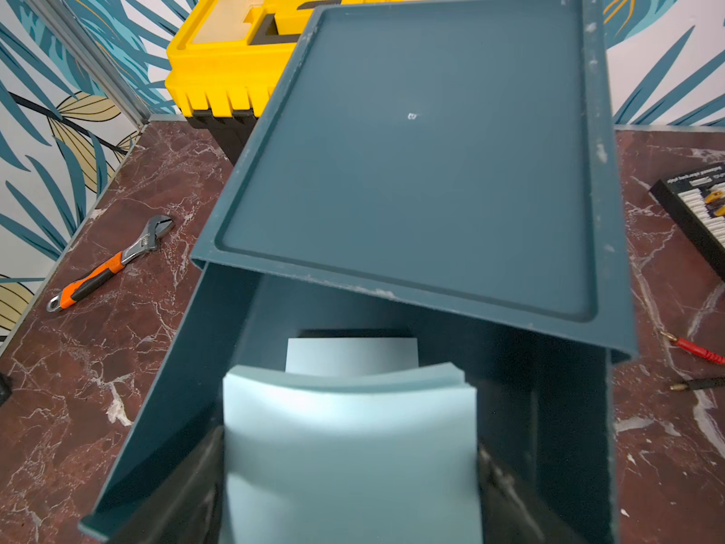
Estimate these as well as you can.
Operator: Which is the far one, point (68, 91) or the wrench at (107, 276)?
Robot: point (68, 91)
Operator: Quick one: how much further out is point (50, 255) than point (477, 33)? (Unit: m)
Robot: 0.309
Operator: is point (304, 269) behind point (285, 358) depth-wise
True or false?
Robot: false
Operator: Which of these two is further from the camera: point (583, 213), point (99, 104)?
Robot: point (99, 104)
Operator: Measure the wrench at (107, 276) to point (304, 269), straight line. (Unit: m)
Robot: 0.453
